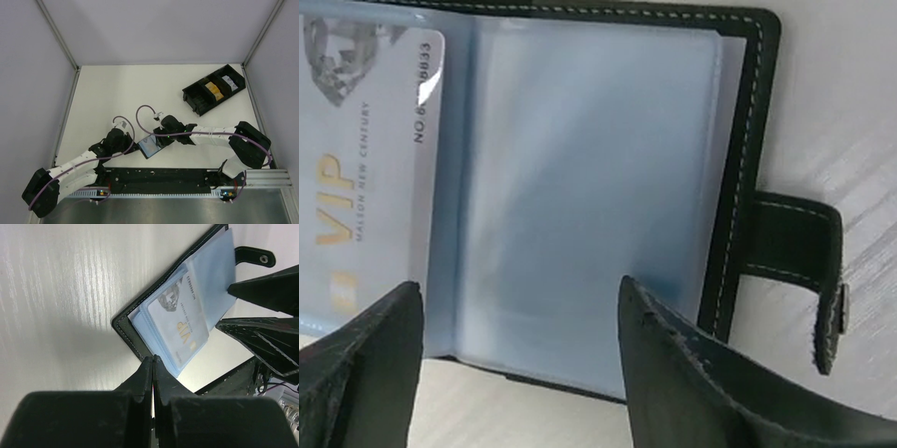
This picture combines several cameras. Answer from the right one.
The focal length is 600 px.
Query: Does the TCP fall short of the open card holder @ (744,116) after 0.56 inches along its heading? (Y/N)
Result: Y
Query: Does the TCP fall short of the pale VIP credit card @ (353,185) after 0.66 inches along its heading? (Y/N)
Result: Y
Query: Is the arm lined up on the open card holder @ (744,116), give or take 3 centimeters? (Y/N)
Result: N
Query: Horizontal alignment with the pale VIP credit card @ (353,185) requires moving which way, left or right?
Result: Left, I think.
